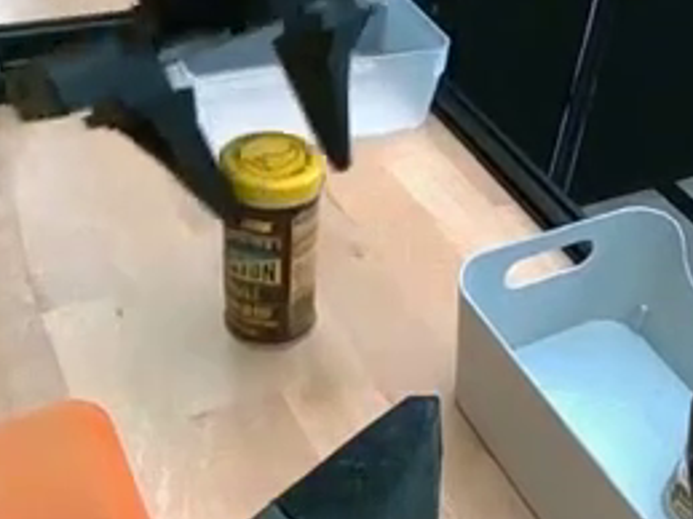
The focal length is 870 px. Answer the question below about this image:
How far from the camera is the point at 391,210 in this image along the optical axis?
57.1 cm

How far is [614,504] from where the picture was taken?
32.9 centimetres

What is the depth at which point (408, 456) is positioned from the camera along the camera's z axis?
0.085m

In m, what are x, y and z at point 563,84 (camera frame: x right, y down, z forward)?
(0.426, -0.344, 1.666)

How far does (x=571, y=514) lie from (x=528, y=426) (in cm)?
4.2

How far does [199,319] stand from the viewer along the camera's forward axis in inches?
19.32

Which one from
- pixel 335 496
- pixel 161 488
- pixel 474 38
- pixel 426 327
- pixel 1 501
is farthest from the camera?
pixel 474 38

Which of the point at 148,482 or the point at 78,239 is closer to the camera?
the point at 148,482

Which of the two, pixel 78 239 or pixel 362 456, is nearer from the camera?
pixel 362 456

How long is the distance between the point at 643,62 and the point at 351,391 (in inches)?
57.73

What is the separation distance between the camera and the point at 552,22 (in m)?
1.558

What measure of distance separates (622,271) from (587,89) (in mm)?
1307

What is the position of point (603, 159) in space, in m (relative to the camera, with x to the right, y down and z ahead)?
(0.566, -0.221, 1.855)

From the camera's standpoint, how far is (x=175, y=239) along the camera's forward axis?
54.0 cm

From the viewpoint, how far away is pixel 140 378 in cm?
45.8

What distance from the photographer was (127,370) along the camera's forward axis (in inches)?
18.16

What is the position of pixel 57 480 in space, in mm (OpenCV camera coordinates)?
(-116, 91, 376)

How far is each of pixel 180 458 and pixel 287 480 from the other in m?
0.051

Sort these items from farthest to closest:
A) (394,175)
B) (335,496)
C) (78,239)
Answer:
(394,175) > (78,239) > (335,496)

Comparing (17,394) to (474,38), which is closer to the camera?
(17,394)

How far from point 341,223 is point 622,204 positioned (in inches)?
62.15

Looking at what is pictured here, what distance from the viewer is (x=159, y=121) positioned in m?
0.369

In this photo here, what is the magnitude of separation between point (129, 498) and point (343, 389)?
5.18 inches
